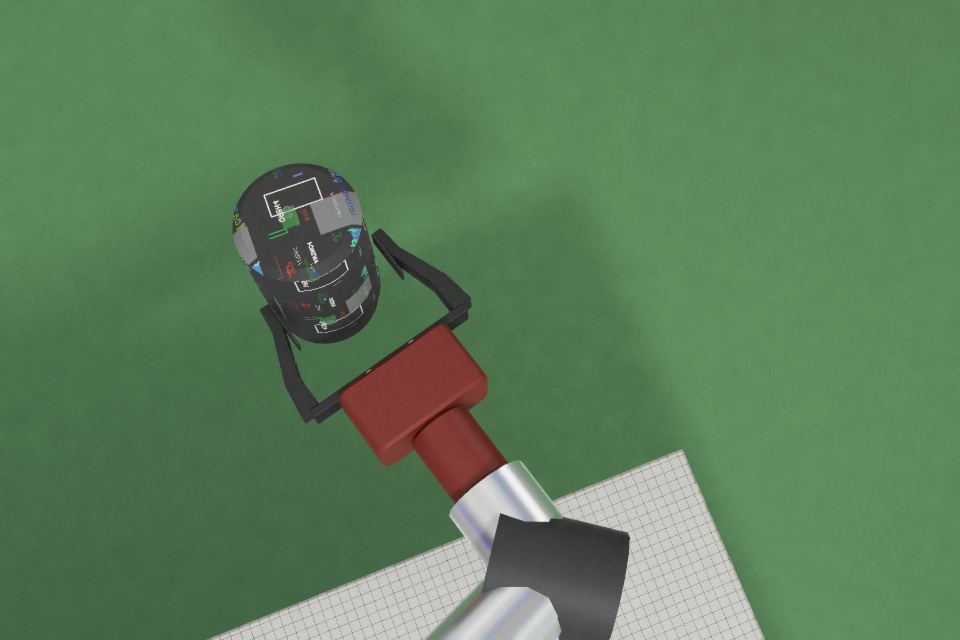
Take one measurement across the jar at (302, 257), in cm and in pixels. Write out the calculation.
Physical span ≈ 8.0 cm
Endpoints: (255, 281), (365, 226)
Apparent span = sqrt((365 - 255)^2 + (281 - 226)^2) = 123 px
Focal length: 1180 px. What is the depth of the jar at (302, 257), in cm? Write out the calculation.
Depth = focal length * physical span / apparent span = 1180 * 8.0 / 123 = 76.7 cm
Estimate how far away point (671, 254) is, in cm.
165.9
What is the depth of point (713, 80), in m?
1.717
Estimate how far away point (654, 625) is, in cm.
92.1
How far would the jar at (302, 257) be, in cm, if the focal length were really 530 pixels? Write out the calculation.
Depth = focal length * physical span / apparent span = 530 * 8.0 / 123 = 34.5 cm
